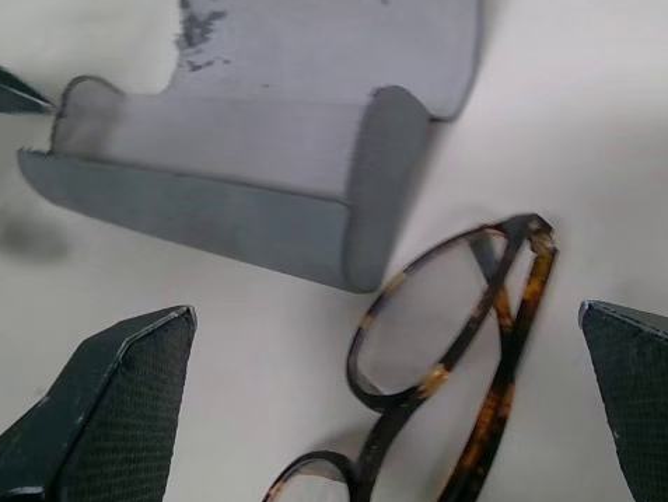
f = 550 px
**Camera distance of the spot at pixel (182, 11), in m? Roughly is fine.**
0.27 m

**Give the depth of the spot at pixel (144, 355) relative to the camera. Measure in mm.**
77 mm

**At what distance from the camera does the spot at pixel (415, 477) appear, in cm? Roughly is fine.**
13 cm

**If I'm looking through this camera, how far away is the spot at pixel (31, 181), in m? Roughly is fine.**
0.22 m

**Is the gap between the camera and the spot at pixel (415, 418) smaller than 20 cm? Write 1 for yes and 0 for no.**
1

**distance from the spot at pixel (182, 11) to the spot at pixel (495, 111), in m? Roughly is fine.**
0.17 m

